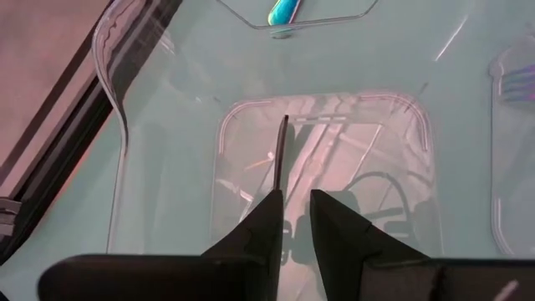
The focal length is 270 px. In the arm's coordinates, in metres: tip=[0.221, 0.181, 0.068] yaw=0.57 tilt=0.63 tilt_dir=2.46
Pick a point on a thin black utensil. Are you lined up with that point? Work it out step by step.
Thin black utensil: pixel (280, 155)
Where the gripper would land if lowered straight down: (310, 208)
Error right in the image ≈ -0.019 m
Error up in the image ≈ 0.037 m
Image right, in the arm's axes = (cos(yaw), sin(yaw)) = (cos(0.57), sin(0.57)) = (0.842, 0.540)
Image up, in the arm's axes = (-sin(yaw), cos(yaw)) = (-0.540, 0.842)
Move = error right × image right + error up × image up = -0.019 × (0.842, 0.540) + 0.037 × (-0.540, 0.842) = (-0.036, 0.021) m
New position = tip + move = (0.221, 0.181) + (-0.036, 0.021) = (0.185, 0.202) m
Length of the move = √((-0.036)² + 0.021²) = 0.042 m
Lined up (within 0.02 m)? 0.042 ≥ 0.02, so no
